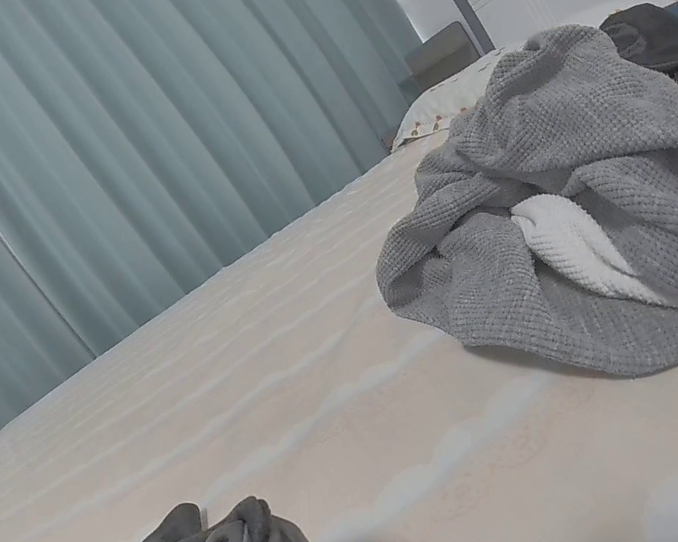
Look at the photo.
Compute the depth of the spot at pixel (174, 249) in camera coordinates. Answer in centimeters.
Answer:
Maybe 121.9 centimeters.
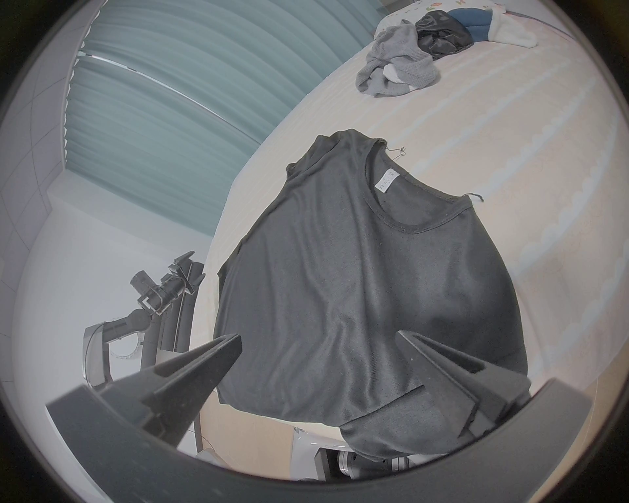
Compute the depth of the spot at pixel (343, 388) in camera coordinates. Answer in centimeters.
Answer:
Maybe 14.2 centimeters.
